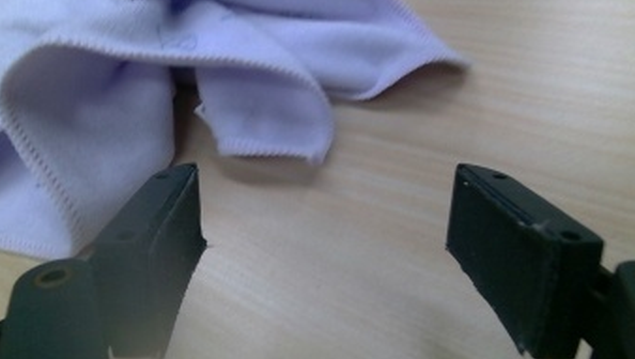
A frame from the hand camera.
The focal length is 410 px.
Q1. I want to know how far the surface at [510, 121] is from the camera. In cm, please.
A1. Approximately 18.6 centimeters

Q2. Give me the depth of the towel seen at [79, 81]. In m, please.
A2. Approximately 0.167 meters

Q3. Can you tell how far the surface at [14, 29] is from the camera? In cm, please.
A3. Approximately 19.3 centimeters

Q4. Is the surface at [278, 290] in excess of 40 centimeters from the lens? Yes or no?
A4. No

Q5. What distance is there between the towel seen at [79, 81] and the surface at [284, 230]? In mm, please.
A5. Approximately 109 millimeters

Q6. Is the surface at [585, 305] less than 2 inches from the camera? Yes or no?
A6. No

